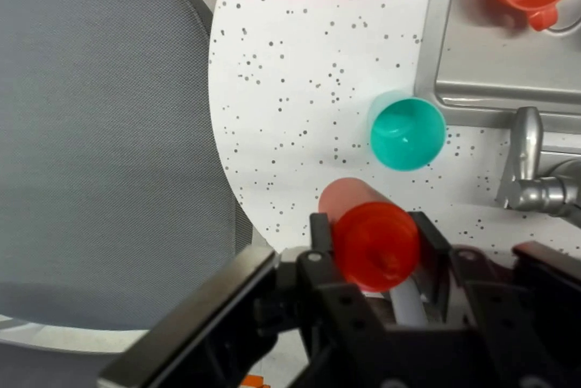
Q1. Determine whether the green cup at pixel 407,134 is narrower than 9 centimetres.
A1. Yes.

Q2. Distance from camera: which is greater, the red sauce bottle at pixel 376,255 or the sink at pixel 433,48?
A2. The sink is deeper.

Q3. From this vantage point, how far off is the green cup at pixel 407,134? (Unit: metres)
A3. Close to 0.254 metres.

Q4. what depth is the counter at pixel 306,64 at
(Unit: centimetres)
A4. Roughly 30.6 centimetres from the viewpoint.

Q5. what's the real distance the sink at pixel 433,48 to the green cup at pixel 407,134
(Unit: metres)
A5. Estimated: 0.079 metres.

